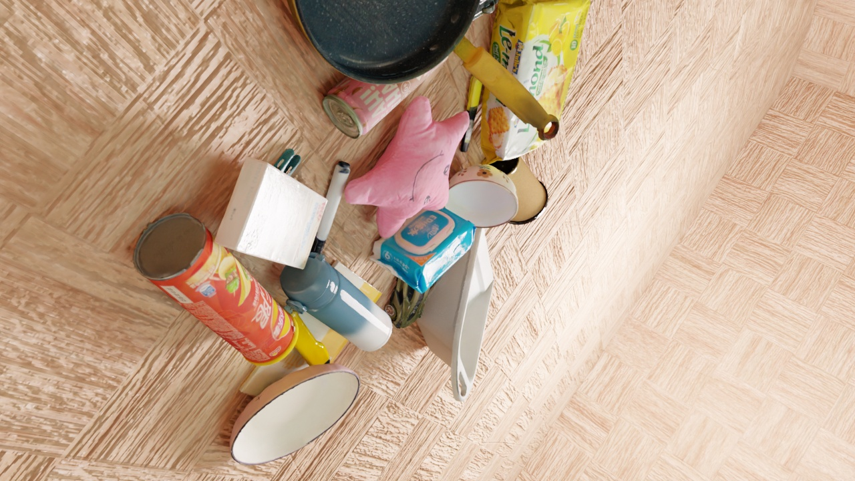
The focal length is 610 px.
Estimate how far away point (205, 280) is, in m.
0.590
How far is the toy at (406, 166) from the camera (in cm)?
77.8
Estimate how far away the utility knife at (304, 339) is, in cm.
80.2
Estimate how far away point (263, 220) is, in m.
0.606
